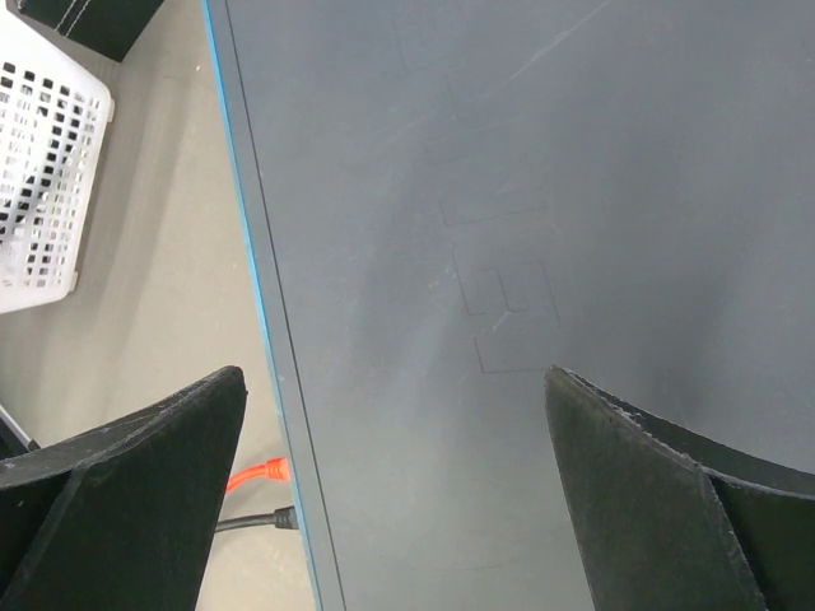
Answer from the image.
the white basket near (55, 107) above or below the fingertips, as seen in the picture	Above
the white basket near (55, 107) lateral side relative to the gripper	Left
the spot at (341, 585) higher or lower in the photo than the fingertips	Lower
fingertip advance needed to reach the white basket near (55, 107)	27.9 centimeters
